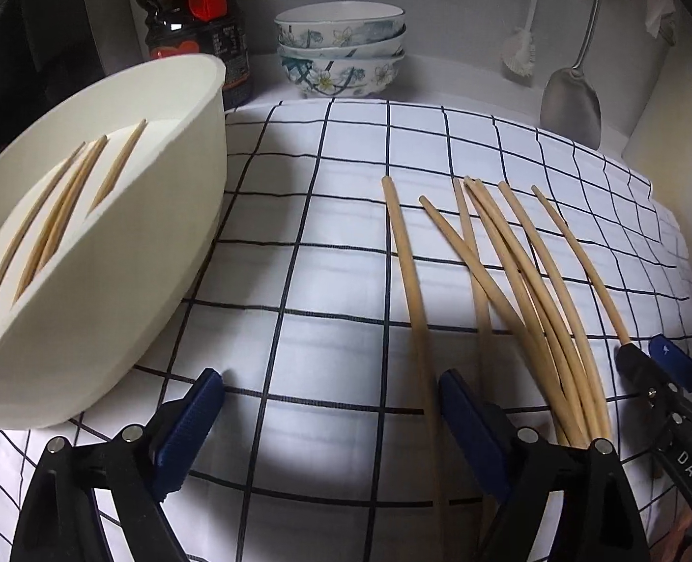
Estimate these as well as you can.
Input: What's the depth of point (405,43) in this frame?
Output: approx. 26.2 centimeters
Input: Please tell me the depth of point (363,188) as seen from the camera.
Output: approx. 18.1 centimeters
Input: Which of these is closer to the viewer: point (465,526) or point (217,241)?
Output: point (465,526)
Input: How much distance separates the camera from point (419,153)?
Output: approx. 20.0 centimeters
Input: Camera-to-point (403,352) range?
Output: approx. 12.5 centimeters
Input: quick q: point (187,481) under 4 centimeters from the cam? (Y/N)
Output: N
